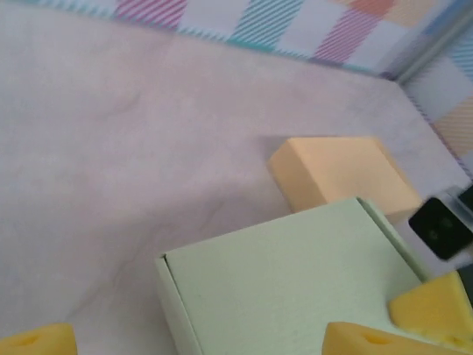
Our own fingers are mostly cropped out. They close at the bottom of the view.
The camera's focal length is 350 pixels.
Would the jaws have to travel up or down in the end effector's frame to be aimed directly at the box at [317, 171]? down
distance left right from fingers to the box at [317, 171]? 11.7 cm to the right
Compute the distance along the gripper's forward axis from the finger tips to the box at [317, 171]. approximately 24.8 cm
